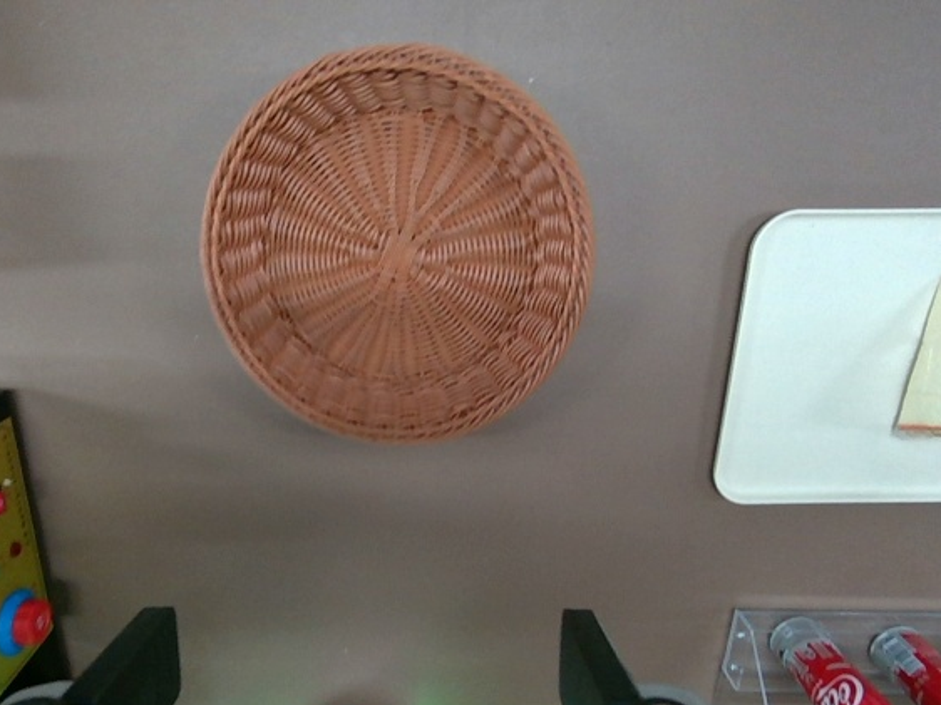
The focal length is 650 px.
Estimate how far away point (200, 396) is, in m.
0.58
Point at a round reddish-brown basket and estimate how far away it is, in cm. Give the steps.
Location: (397, 226)
Edge pixels: (398, 46), (398, 441)
Size in the image = 441 - 46 = 395 px
True size ≈ 29.0 cm
Distance = focal length * true size / size in the image = 650 * 29.0 / 395 = 47.7 cm
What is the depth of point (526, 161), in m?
0.48
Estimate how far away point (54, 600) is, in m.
0.66
